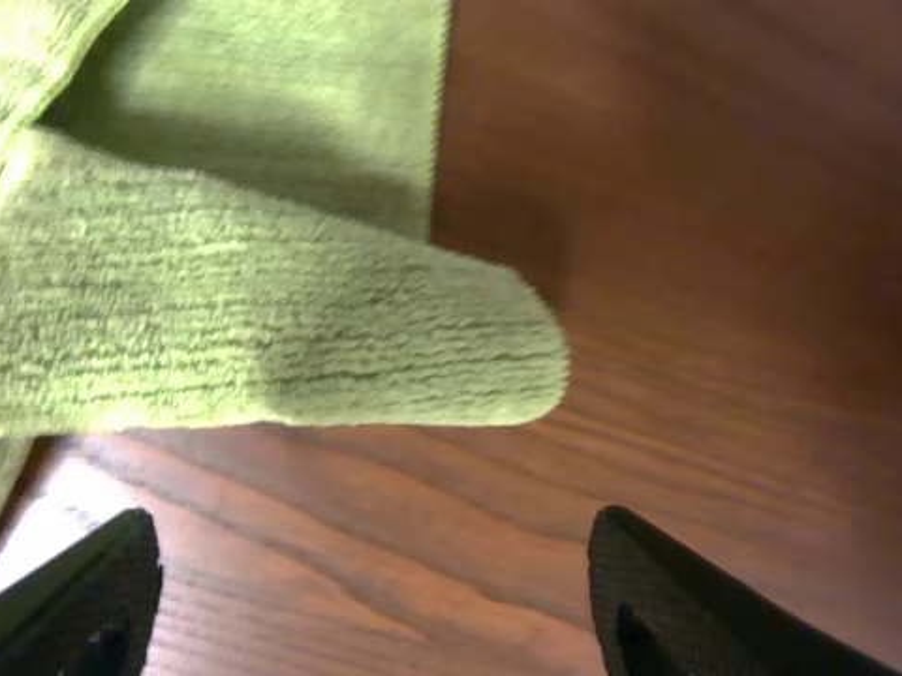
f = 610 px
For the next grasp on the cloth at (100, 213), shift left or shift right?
Left, as far as I can tell.
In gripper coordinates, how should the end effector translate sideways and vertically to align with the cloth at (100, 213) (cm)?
You'd move 6.1 cm to the left and 3.9 cm up.
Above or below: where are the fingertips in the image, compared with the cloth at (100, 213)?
The fingertips appear below the cloth at (100, 213) in the image.
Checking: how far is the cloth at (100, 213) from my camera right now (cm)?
I'd estimate 13.9 cm.
